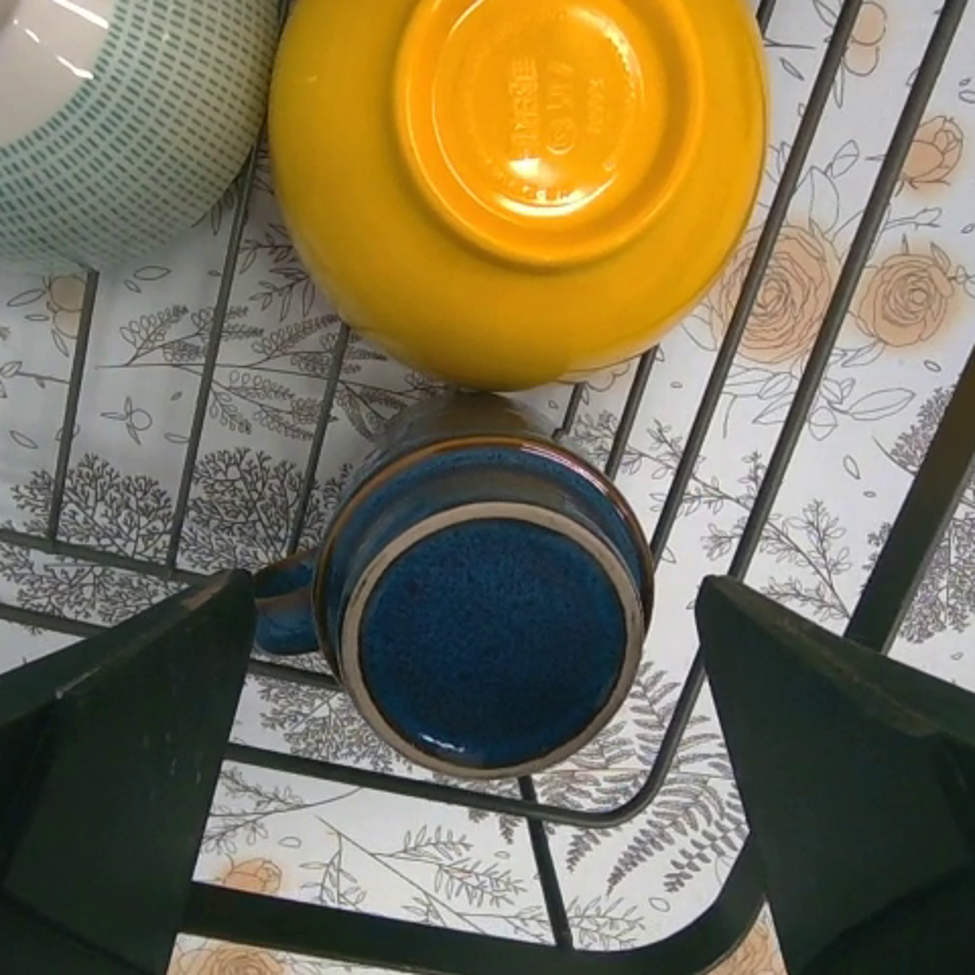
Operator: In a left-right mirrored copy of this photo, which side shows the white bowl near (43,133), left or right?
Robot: right
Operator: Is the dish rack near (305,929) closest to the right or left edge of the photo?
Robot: left
